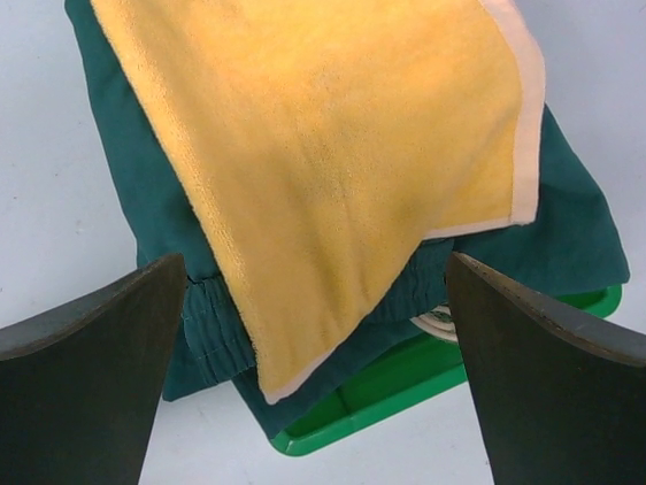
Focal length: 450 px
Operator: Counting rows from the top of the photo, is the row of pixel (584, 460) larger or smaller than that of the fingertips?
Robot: Larger.
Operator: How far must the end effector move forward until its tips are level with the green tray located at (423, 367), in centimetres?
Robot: 2.4cm.
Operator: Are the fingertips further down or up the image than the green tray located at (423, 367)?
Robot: Up.
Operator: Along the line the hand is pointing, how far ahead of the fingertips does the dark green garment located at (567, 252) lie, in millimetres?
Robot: 76mm.
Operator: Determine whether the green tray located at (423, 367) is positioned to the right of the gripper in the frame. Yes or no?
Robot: Yes.
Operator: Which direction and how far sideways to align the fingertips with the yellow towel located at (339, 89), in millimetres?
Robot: Right: 14mm.
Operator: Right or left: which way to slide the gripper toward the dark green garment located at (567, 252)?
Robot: Right.
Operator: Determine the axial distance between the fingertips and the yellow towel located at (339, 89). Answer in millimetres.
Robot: 141mm.
